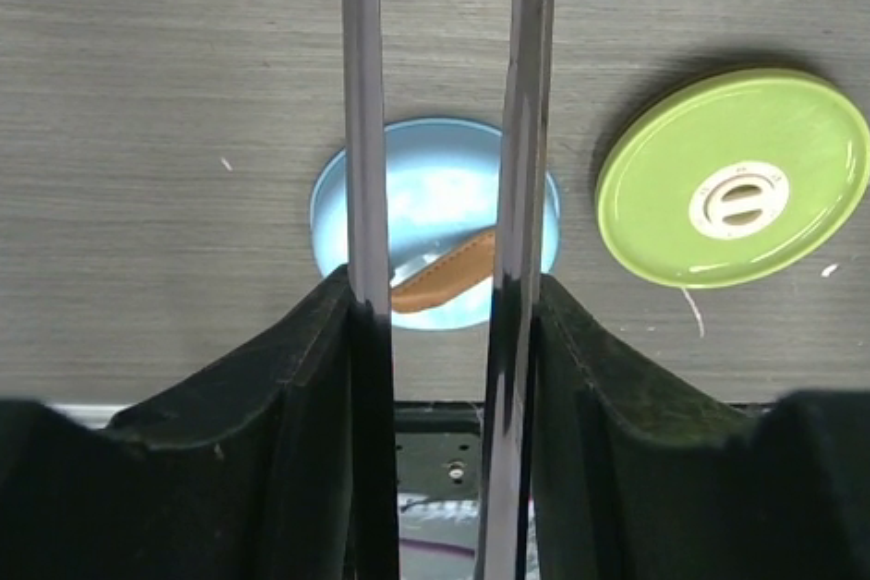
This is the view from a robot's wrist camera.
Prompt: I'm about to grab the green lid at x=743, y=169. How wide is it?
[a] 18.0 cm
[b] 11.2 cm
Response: b

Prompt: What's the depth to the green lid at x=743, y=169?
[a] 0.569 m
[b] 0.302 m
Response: b

